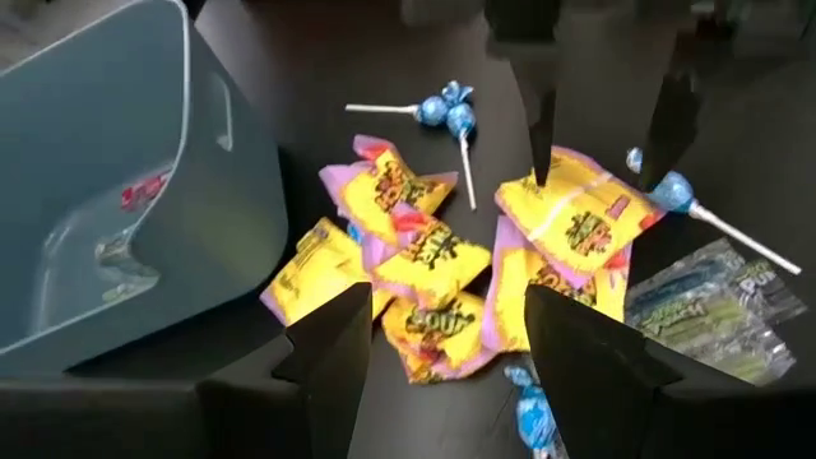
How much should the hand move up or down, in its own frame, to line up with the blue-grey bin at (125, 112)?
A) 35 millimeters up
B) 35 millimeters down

A)

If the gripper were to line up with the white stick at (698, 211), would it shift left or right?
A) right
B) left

A)

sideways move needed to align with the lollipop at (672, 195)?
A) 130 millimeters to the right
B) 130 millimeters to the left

A)

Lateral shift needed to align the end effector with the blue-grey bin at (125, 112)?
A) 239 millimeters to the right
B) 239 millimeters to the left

B)

